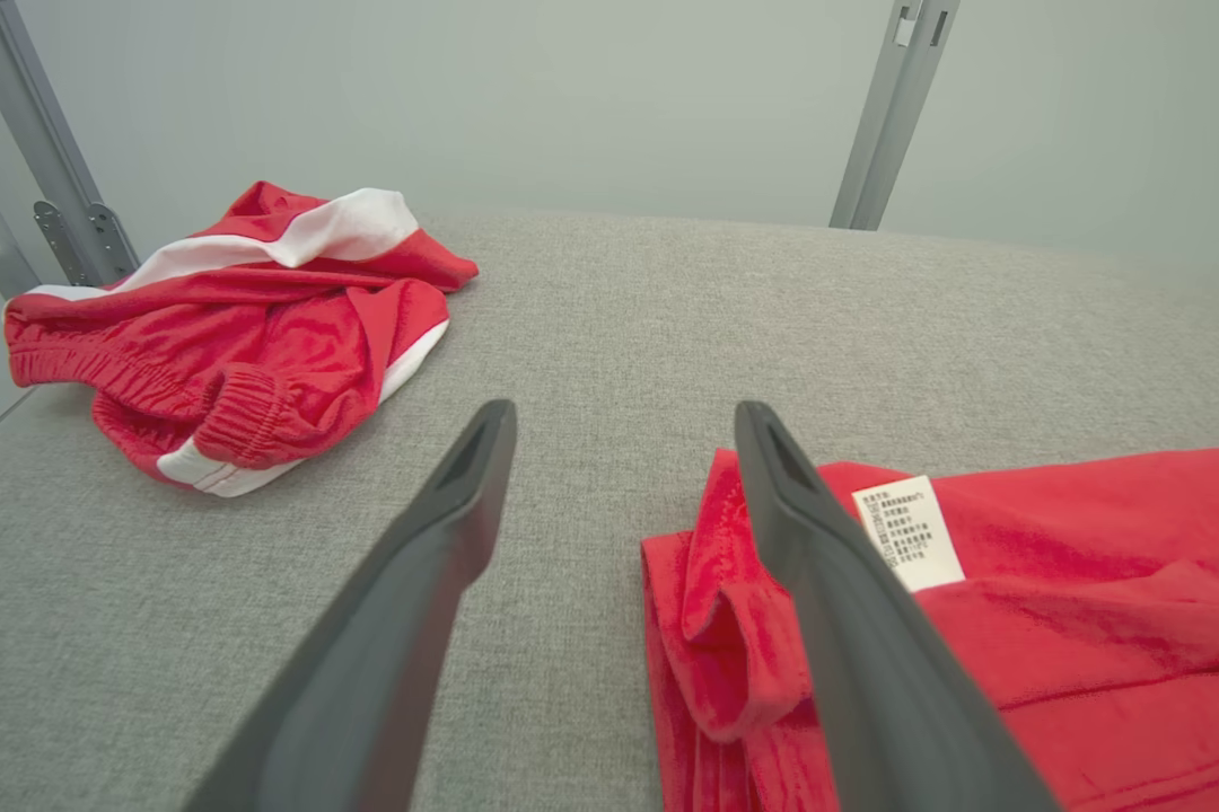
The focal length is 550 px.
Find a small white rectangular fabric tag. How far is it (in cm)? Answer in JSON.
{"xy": [896, 505], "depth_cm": 16.2}
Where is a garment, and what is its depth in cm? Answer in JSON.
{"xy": [244, 347], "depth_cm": 24.3}
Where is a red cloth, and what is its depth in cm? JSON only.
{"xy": [1132, 618], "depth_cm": 14.9}
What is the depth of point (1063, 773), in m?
0.134
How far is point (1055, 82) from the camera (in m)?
0.623
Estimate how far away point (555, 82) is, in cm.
62.4
